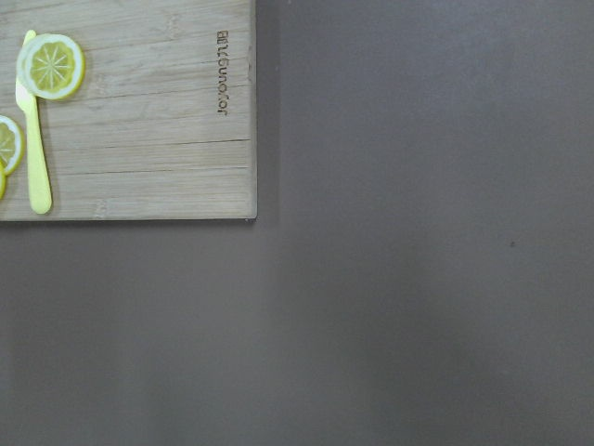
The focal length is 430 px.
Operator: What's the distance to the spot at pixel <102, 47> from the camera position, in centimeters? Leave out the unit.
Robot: 38.5
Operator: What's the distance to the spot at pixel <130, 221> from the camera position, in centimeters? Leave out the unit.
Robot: 39.6
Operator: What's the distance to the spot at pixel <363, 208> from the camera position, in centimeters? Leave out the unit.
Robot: 34.2
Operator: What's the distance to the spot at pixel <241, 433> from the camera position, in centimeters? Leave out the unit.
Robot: 36.7
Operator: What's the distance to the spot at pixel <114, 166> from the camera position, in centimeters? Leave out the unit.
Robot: 38.1
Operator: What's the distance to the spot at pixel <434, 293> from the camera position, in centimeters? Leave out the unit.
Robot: 32.8
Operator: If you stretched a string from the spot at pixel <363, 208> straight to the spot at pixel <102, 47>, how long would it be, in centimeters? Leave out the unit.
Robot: 27.4
